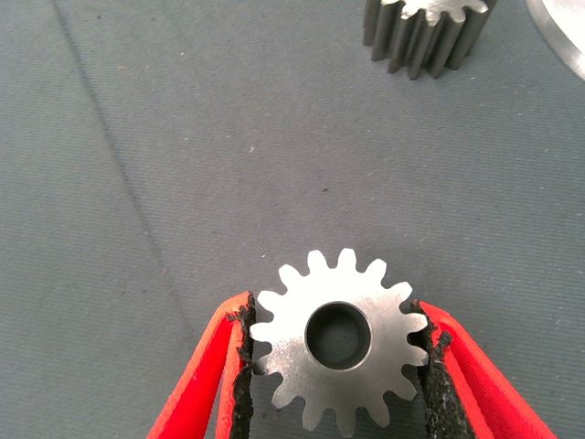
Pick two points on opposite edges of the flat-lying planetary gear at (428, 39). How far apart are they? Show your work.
Physical size ≈ 3.8 cm
Edges: (364, 39), (476, 39)
Apparent size = 476 - 364 = 112 px
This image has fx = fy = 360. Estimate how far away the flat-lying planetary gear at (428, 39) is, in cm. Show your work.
Depth = focal length × physical size / apparent size = 360 × 3.8 / 112 = 12.2 cm
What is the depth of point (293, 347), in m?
0.078
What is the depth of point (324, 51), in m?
0.135
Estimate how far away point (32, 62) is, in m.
0.141
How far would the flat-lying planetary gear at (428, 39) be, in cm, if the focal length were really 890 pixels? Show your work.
Depth = focal length × physical size / apparent size = 890 × 3.8 / 112 = 30.2 cm
